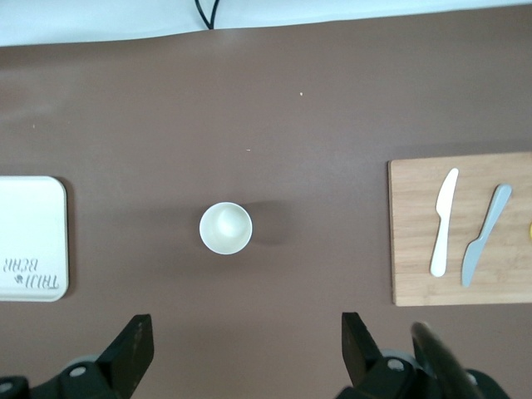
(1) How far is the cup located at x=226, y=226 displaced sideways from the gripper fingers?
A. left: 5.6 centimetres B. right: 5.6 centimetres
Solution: A
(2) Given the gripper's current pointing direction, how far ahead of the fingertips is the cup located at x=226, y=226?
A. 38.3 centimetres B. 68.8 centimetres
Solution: A
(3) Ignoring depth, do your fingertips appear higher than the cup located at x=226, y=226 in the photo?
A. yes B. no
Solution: B
